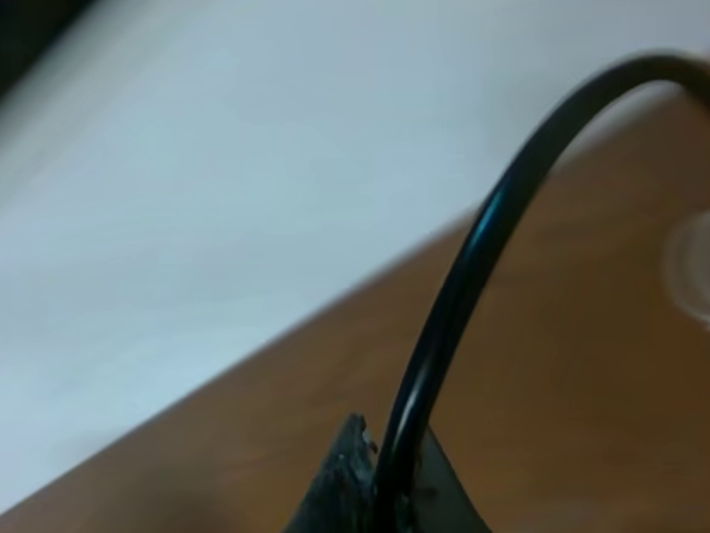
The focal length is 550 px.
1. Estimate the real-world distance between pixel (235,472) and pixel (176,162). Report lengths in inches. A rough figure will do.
Roughly 15 inches
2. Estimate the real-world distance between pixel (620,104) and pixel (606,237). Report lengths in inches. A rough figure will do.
Roughly 6 inches
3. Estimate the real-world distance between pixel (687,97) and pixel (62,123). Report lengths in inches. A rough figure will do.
Roughly 22 inches
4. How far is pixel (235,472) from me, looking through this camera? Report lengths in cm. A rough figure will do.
Roughly 66 centimeters
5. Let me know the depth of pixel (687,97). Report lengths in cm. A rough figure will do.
Roughly 52 centimeters
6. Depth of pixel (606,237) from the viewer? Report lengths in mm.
Roughly 512 millimeters
